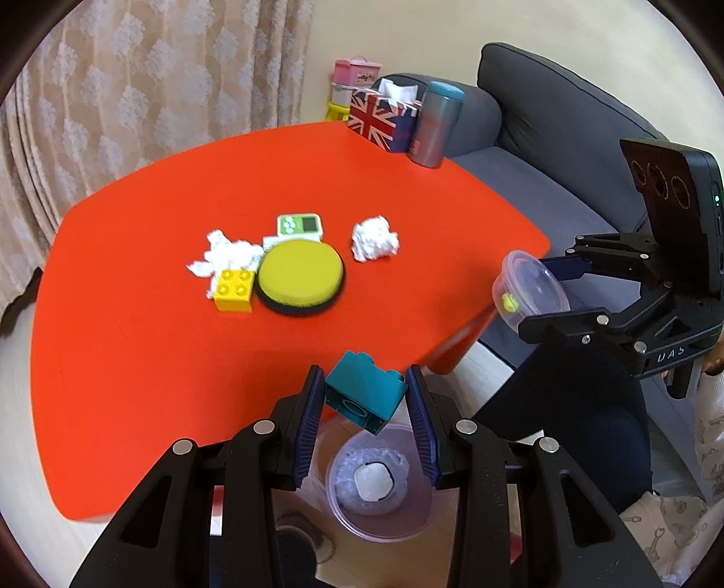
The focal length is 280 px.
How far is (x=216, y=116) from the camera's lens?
87.0 cm

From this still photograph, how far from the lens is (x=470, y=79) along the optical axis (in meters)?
0.990

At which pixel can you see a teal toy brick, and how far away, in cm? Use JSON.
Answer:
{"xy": [364, 391], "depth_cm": 11.0}

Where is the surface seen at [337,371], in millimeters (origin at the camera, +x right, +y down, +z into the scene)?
(-12, 27, 114)

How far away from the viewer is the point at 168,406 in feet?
0.524

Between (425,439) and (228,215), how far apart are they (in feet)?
1.036

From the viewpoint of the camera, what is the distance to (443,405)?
0.090 meters

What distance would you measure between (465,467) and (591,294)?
580 mm

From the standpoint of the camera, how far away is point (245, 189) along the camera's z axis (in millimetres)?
327

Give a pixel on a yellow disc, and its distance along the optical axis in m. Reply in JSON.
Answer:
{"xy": [300, 275], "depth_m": 0.219}

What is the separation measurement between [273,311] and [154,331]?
0.113m

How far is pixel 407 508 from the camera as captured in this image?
46.4cm

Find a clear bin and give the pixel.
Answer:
(379, 487)

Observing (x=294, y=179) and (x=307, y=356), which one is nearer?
(x=307, y=356)

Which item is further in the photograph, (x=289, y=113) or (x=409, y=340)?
(x=289, y=113)

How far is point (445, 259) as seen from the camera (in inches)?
11.88

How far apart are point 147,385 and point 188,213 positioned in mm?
223

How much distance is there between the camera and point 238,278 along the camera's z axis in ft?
0.708

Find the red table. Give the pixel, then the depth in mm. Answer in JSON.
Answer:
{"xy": [136, 317], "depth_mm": 193}

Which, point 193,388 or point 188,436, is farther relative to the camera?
point 193,388

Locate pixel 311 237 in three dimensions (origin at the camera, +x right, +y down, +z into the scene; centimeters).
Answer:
(-5.5, -7.1, 27.5)
